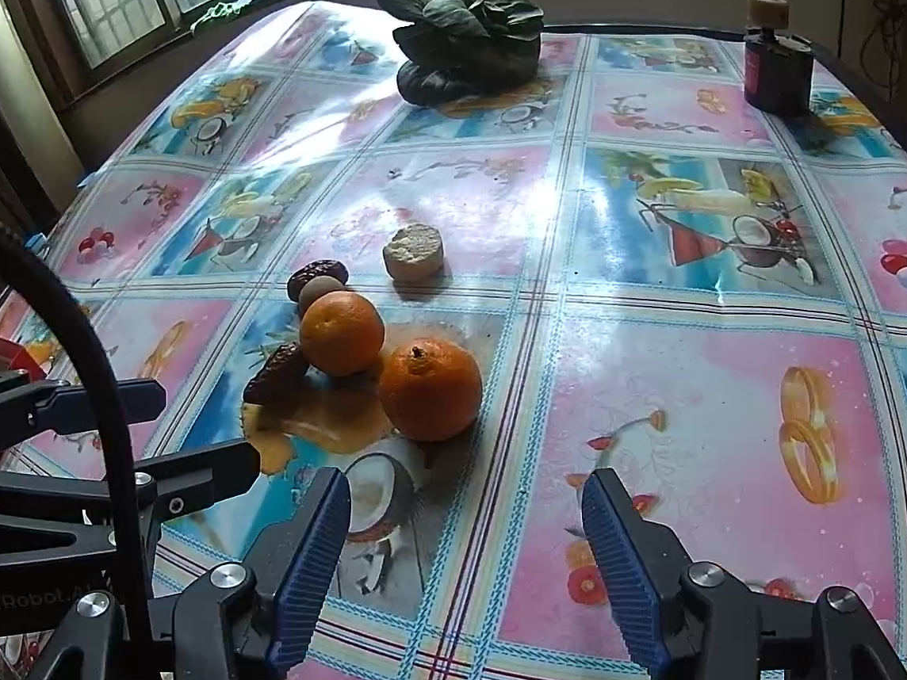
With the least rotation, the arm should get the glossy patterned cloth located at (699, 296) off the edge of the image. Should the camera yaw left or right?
left
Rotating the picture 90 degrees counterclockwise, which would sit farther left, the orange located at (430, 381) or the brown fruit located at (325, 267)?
the brown fruit
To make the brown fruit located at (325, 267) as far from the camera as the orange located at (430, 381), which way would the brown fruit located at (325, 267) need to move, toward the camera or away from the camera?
toward the camera
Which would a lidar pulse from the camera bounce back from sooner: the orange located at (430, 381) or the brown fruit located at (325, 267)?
the orange
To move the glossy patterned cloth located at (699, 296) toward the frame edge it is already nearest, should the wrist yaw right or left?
left
